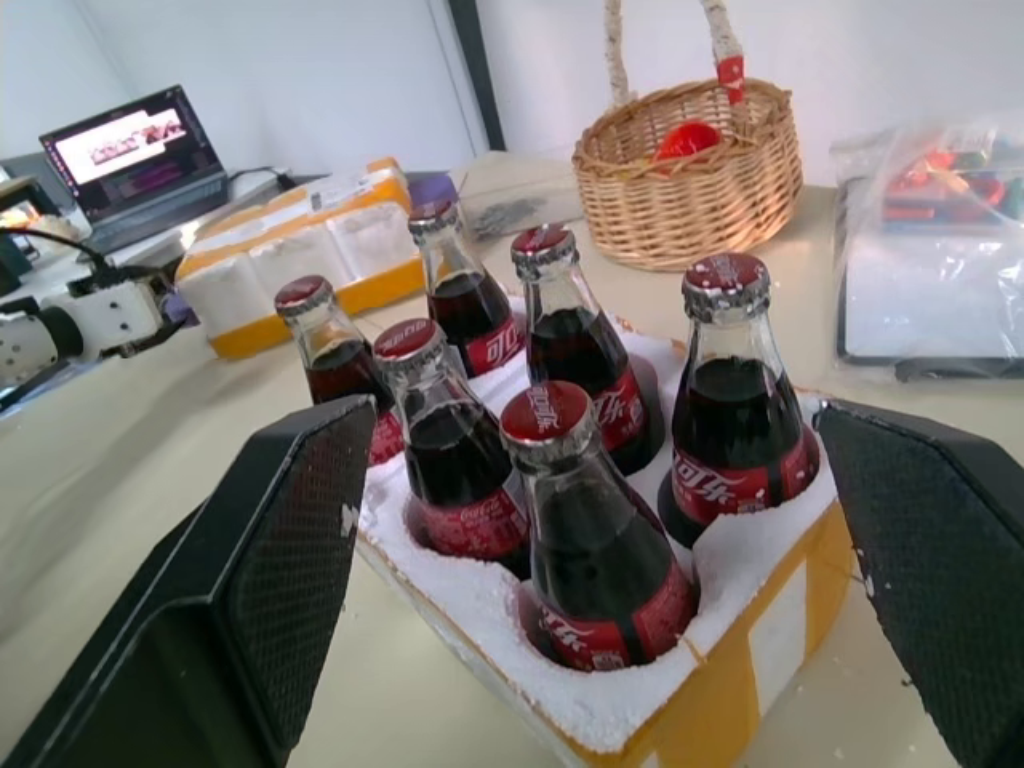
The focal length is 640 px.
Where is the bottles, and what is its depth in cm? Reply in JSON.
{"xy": [586, 528], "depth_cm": 17.5}
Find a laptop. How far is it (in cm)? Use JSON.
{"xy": [136, 143], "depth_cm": 148.1}
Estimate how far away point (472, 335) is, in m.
0.338
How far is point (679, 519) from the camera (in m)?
0.245
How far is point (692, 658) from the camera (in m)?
0.181
